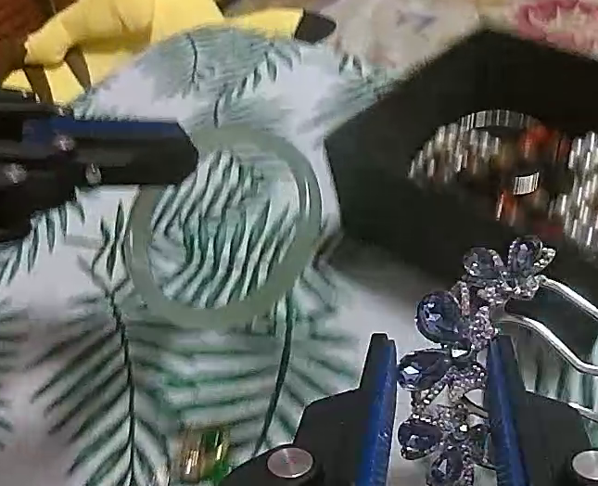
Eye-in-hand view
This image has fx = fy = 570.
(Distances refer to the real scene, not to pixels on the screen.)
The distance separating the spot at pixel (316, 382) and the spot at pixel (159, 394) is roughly 6.8 centimetres.
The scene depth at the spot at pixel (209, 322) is 25.3 centimetres.
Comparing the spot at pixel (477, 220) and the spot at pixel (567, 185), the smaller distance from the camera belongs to the spot at pixel (477, 220).
